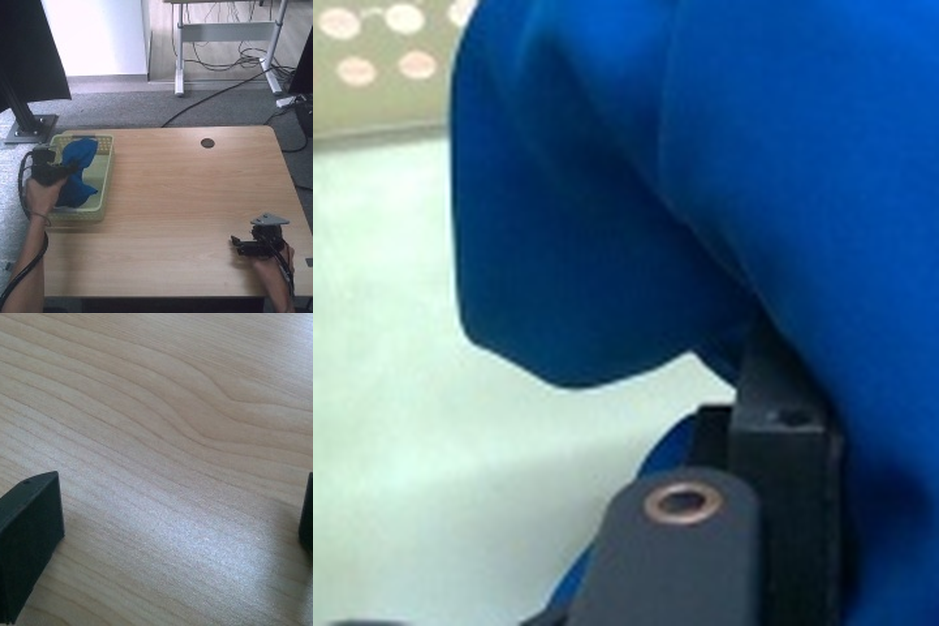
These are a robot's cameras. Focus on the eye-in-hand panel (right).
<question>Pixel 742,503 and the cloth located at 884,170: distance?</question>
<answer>About 3cm.</answer>
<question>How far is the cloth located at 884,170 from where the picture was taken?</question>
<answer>About 7cm.</answer>
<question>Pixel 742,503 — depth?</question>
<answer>About 7cm.</answer>
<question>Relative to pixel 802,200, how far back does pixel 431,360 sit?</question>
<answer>About 17cm.</answer>
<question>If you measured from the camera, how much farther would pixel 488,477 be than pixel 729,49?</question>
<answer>About 15cm.</answer>
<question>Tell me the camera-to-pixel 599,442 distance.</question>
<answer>About 23cm.</answer>
